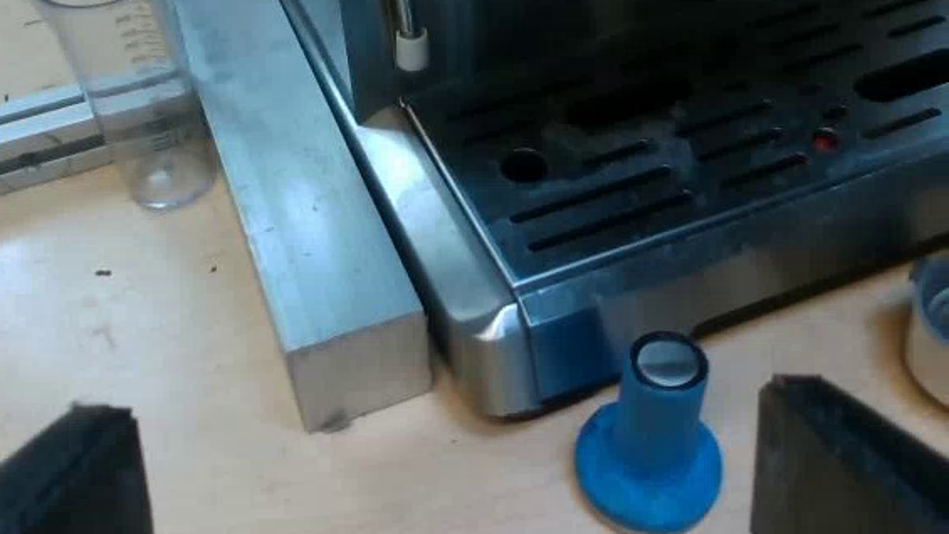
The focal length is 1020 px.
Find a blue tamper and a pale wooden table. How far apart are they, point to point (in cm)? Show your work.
Blue tamper: pixel (650, 444), depth ≈ 32.8 cm
Pale wooden table: pixel (76, 301), depth ≈ 43.9 cm
Gap across the image ≈ 22.6 cm
Depth gap = 43.9 - 32.8 = 11.1 cm
Total distance = √(gap across the image² + depth gap²) = √(22.6² + 11.1²) = 25.2 cm
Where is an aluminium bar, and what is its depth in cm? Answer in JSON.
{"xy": [277, 183], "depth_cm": 40.6}
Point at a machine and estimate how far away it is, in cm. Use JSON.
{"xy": [681, 15], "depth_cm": 45.1}
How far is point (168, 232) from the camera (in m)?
0.464
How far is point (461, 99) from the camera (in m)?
0.423
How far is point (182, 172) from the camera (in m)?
0.463
